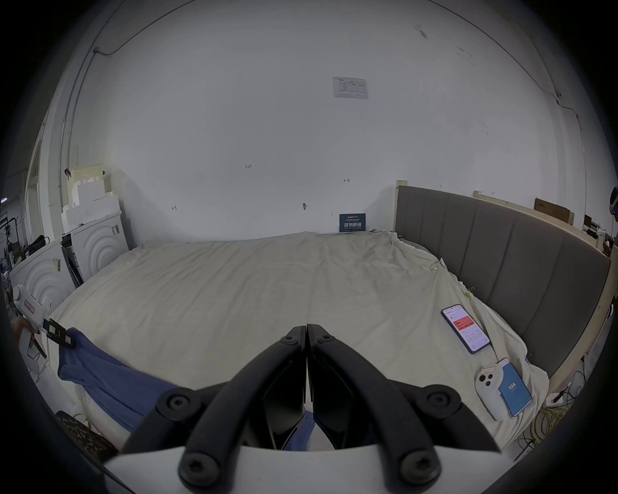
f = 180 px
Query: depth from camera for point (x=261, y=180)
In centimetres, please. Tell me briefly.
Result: That's 107.9 centimeters.
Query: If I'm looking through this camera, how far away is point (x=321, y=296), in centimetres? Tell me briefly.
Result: Roughly 54.8 centimeters from the viewpoint.
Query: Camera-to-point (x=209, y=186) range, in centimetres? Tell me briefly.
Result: Maybe 107.7 centimeters.
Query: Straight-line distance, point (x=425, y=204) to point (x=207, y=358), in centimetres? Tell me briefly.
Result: roughly 97.8 centimeters
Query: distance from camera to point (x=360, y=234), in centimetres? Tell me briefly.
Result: 109.4 centimeters from the camera.
